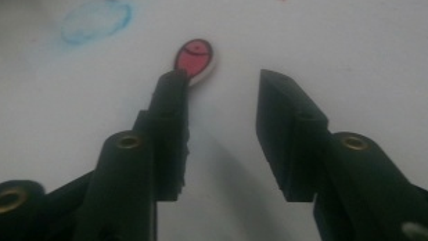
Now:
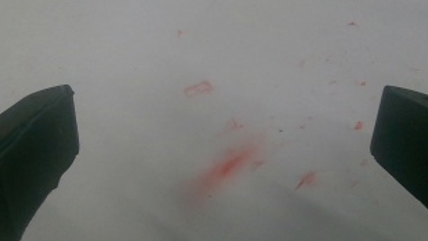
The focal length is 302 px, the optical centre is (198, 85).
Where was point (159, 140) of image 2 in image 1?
out of view
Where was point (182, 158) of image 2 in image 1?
out of view
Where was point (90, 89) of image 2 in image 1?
hidden
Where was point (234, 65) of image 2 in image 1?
out of view
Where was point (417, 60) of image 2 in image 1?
out of view
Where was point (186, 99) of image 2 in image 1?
out of view
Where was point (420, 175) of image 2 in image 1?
on the gripper
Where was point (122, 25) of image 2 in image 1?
out of view
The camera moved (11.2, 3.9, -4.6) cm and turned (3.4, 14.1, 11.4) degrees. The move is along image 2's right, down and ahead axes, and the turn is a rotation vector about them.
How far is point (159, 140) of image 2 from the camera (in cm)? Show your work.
Same point in image 1: out of view, so can't triangulate
Depth ≈ 13.5 cm
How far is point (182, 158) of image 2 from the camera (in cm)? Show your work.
Same point in image 1: out of view, so can't triangulate
Depth ≈ 12.9 cm
